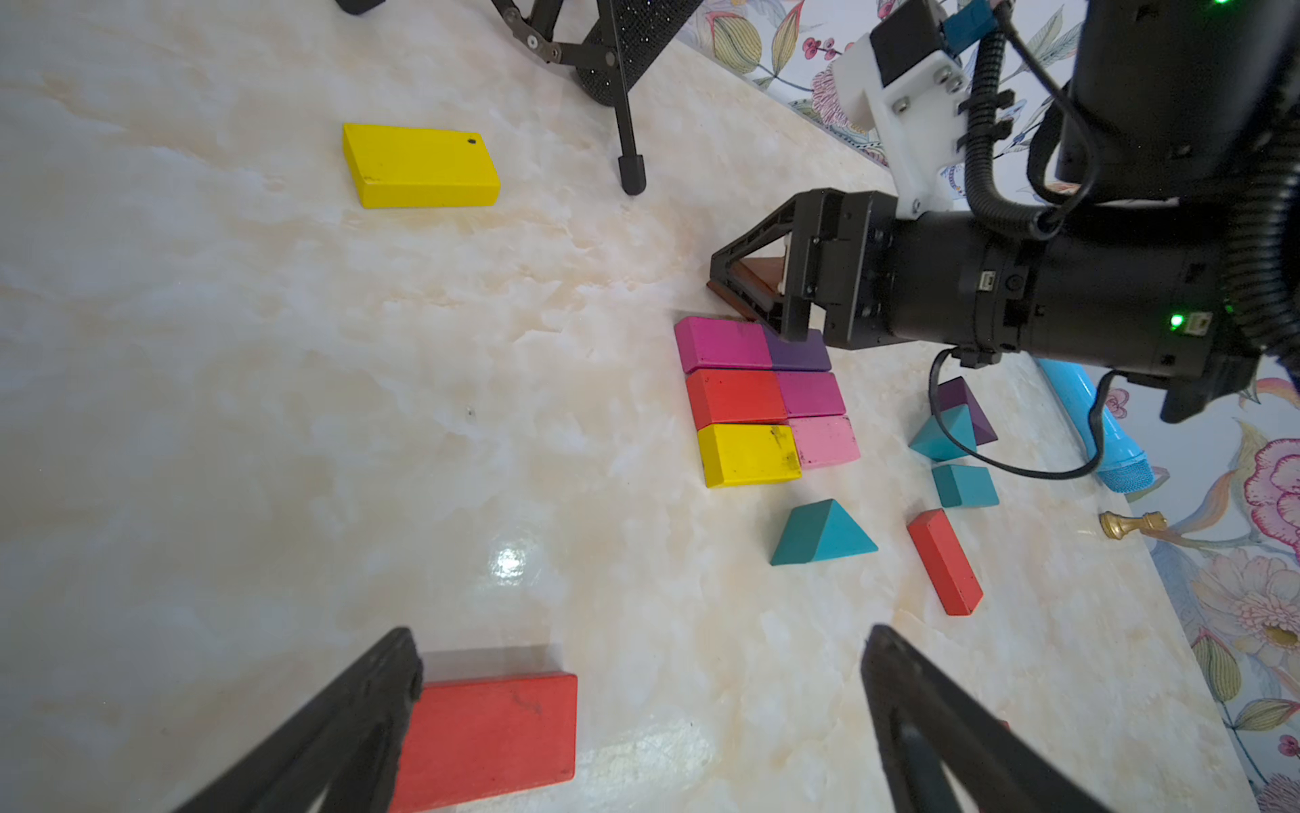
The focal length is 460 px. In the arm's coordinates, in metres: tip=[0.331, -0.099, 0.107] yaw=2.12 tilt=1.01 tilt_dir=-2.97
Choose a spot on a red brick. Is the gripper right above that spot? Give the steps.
Red brick: pixel (492, 733)
Where the gripper would land: (511, 642)
Error right in the picture ≈ -0.007 m
Error up in the picture ≈ -0.024 m
Picture right, in the arm's axes = (cos(yaw), sin(yaw)) = (cos(2.12), sin(2.12)) = (-0.522, 0.853)
Picture up, in the arm's axes = (-sin(yaw), cos(yaw)) = (-0.853, -0.522)
Move = error right · picture right + error up · picture up = -0.007 · (-0.522, 0.853) + (-0.024) · (-0.853, -0.522) = (0.024, 0.007) m
Goal = tip + move = (0.331, -0.099) + (0.024, 0.007) = (0.355, -0.092) m
Distance to move = √(0.024² + 0.007²) = 0.025 m
Lined up (within 0.02 m)? 0.025 ≥ 0.02, so no
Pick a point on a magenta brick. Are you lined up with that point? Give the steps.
Magenta brick: pixel (722, 343)
Where the gripper would land: (511, 642)
Error right in the picture ≈ 0.100 m
Error up in the picture ≈ 0.145 m
Picture right, in the arm's axes = (cos(yaw), sin(yaw)) = (cos(2.12), sin(2.12)) = (-0.522, 0.853)
Picture up, in the arm's axes = (-sin(yaw), cos(yaw)) = (-0.853, -0.522)
Move = error right · picture right + error up · picture up = 0.100 · (-0.522, 0.853) + 0.145 · (-0.853, -0.522) = (-0.176, 0.010) m
Goal = tip + move = (0.331, -0.099) + (-0.176, 0.010) = (0.155, -0.089) m
Distance to move = √((-0.176)² + 0.010²) = 0.176 m
Lined up (within 0.02 m)? 0.176 ≥ 0.02, so no
